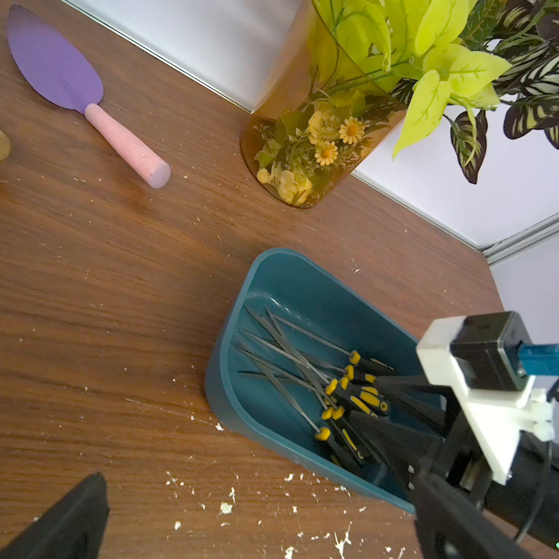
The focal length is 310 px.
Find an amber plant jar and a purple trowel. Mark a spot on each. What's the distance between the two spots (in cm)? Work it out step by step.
Amber plant jar: pixel (325, 115), depth ~ 33.4 cm
Purple trowel: pixel (58, 72), depth ~ 31.4 cm
Offset in the image plane ~ 27.3 cm
Depth offset = 33.4 - 31.4 = 2.0 cm
Total distance = sqrt(offset in the image plane**2 + depth offset**2) = sqrt(27.3**2 + 2.0**2) = 27.4 cm
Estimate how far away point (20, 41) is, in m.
0.300
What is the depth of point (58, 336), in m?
0.235
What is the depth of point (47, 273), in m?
0.247
